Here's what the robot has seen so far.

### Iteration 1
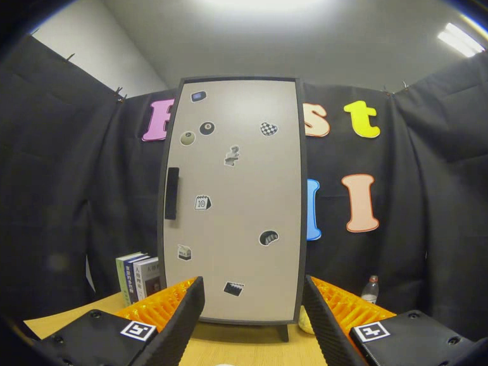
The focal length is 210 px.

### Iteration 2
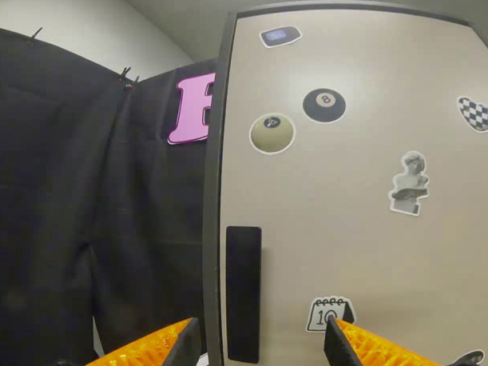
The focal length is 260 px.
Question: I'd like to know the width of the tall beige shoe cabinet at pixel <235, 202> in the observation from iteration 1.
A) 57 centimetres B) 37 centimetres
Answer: B

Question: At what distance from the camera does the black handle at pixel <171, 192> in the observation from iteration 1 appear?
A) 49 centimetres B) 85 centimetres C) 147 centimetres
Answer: A

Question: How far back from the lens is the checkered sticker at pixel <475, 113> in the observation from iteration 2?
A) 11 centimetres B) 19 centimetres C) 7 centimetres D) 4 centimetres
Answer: B

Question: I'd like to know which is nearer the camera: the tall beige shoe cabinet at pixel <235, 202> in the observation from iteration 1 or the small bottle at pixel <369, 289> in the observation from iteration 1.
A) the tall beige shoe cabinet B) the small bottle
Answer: A

